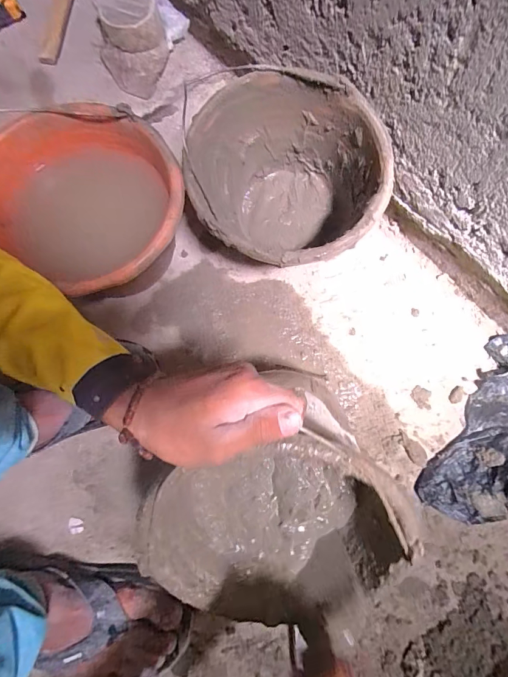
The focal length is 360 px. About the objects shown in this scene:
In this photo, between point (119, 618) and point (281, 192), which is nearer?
point (119, 618)

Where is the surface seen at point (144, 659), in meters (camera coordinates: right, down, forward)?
(-0.121, 0.360, 0.445)

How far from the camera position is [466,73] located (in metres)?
0.306

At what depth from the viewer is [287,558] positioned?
0.408m

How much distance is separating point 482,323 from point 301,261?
0.333m

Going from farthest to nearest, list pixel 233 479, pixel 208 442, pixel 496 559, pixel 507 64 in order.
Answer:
pixel 496 559, pixel 233 479, pixel 507 64, pixel 208 442

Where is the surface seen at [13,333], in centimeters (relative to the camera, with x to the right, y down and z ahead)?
(-17.0, -0.5, 26.5)

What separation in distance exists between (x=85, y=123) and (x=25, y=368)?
13.21 inches

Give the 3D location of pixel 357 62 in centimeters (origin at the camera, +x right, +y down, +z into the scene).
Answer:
(12.3, -32.9, 39.5)

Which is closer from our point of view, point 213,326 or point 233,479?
point 233,479

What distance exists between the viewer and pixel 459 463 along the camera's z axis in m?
0.484

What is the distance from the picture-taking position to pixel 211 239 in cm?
55.2

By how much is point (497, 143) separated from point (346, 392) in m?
0.344

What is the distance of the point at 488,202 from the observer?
0.383 metres

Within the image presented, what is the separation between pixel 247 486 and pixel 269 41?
0.607 m

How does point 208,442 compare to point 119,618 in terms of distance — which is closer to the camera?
point 208,442

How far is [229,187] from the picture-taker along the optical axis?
49.7 cm

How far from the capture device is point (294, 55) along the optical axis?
47.6cm

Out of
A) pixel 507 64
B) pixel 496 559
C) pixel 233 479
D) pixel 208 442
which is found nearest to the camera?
pixel 208 442

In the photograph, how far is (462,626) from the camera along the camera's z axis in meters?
0.449

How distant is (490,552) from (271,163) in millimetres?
615

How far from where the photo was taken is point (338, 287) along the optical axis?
54.2cm

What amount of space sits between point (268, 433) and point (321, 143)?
427 millimetres
